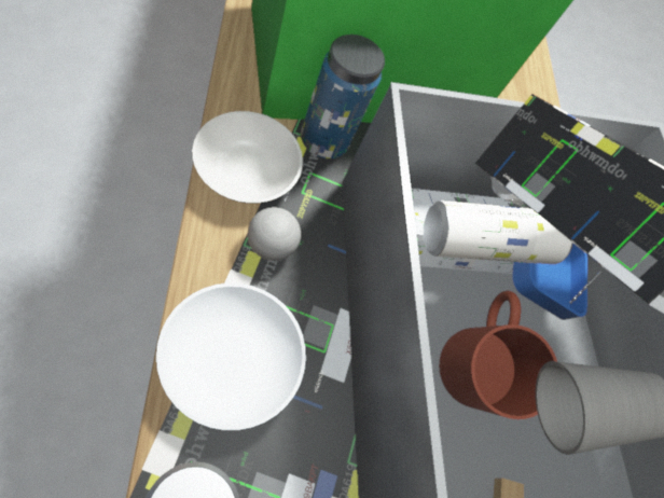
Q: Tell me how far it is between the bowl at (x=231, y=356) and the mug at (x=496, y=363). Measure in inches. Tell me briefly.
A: As the crow flies, the bowl at (x=231, y=356) to the mug at (x=496, y=363) is 10.9 inches.
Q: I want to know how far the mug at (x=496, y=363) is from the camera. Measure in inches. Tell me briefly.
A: The z-distance from the camera to the mug at (x=496, y=363) is 22.0 inches.
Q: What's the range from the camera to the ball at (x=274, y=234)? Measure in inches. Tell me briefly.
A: From the lens, the ball at (x=274, y=234) is about 20.5 inches away.
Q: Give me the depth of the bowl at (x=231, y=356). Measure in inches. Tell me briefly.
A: From the viewpoint of this photo, the bowl at (x=231, y=356) is 19.9 inches away.
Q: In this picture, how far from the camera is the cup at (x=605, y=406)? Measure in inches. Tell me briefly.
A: In this image, the depth of the cup at (x=605, y=406) is roughly 16.3 inches.
